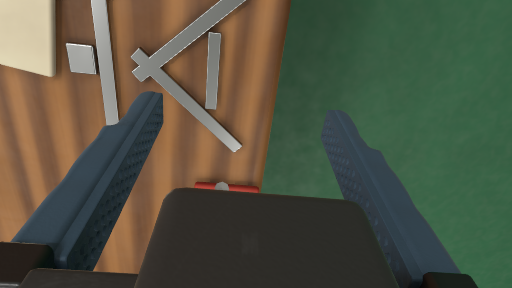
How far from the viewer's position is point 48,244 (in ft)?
0.249

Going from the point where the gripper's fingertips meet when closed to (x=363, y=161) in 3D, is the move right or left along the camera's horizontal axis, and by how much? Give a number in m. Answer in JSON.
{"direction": "right", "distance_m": 0.046}

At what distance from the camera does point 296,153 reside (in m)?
1.343

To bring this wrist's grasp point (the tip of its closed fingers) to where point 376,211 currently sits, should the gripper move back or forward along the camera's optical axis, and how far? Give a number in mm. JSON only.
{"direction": "back", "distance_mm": 65}

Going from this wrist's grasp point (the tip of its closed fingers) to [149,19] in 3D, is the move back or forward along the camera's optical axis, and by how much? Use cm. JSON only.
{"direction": "forward", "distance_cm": 14.4}

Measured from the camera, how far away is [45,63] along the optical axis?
0.321m

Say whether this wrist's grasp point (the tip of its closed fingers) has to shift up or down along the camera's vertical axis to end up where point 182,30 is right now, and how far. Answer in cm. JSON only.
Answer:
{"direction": "up", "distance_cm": 9.3}

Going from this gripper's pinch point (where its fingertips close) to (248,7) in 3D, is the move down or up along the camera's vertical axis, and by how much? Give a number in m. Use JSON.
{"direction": "up", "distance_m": 0.113}

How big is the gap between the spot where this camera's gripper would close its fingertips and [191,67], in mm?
189

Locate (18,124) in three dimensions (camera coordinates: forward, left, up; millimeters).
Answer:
(365, 261, 21)

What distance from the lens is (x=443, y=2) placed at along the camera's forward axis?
106.0 cm

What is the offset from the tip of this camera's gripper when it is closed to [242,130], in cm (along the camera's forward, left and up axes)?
(20.6, 1.0, 0.1)

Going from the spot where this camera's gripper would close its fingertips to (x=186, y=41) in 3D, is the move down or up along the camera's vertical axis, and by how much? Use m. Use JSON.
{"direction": "up", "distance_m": 0.084}

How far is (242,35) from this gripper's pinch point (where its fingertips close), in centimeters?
17.8

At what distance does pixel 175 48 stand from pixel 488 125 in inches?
54.56

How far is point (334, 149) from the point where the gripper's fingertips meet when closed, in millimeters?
48

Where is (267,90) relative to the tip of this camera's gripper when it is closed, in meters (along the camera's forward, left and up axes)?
(0.183, -0.018, 0.043)

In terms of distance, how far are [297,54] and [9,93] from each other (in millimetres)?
921

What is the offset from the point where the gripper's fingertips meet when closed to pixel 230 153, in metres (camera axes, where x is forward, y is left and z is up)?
(0.222, 0.024, -0.025)

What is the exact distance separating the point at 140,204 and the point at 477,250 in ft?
5.971
